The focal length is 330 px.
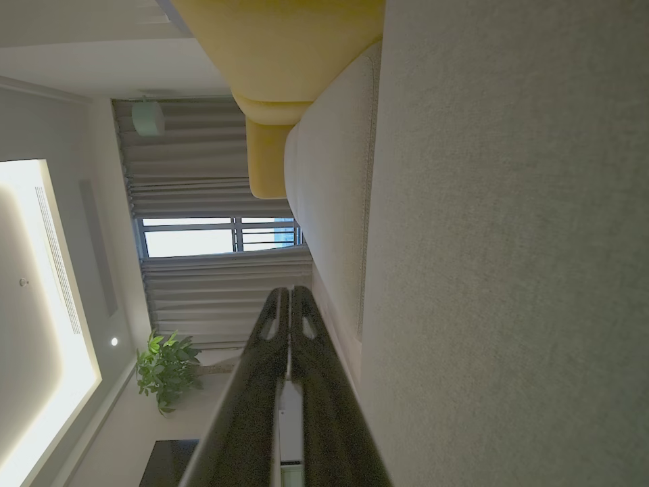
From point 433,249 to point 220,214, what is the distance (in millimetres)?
3765

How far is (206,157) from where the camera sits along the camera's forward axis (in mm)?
3581

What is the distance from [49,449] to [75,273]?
151.5 centimetres

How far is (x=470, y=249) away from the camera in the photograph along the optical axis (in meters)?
0.198

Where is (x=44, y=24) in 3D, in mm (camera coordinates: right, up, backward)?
(-1311, 1044, -1454)

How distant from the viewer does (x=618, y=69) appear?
122mm

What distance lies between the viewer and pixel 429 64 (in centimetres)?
25.2

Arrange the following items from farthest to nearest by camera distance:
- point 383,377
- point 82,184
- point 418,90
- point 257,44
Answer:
point 82,184
point 257,44
point 383,377
point 418,90

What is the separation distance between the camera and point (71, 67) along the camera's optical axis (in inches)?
76.13

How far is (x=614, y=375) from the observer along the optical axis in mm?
121

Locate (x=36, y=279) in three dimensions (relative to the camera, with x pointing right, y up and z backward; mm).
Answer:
(-2307, -274, -2380)

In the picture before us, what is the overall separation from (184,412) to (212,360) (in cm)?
82.8

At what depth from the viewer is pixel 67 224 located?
9.312ft

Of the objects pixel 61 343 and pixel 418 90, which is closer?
pixel 418 90

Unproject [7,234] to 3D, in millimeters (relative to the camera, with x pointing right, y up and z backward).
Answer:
(-2263, 78, -2111)

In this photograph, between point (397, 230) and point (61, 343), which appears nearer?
point (397, 230)

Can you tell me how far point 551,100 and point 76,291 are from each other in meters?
3.536

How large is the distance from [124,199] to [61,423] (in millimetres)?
2264

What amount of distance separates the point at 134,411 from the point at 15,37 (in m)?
3.201

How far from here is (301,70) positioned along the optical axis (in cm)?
85.6

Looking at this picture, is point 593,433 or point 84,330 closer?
point 593,433

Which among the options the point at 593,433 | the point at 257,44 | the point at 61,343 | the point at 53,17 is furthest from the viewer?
the point at 61,343

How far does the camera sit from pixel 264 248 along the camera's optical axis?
403.7 centimetres
